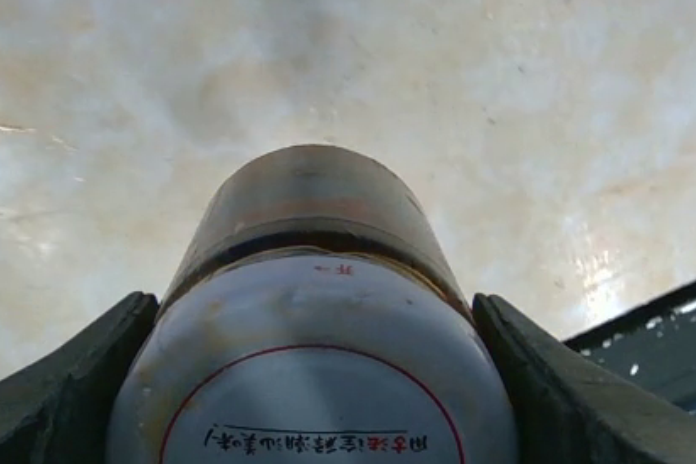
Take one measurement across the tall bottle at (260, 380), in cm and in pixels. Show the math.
Real span ≈ 5.2 cm
Opposite edges: (126, 382), (499, 378)
Span in the image = √((499 − 126)² + (382 − 378)²) = 373 px
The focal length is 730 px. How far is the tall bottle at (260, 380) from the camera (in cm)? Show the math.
Distance from the camera = focal length × real span ÷ span in the image = 730 × 5.2 ÷ 373 = 10.2 cm
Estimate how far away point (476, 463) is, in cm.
10.1
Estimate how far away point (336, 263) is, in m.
0.104
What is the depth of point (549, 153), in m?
0.292
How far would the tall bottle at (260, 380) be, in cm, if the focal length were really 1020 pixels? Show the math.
Distance from the camera = focal length × real span ÷ span in the image = 1020 × 5.2 ÷ 373 = 14.2 cm
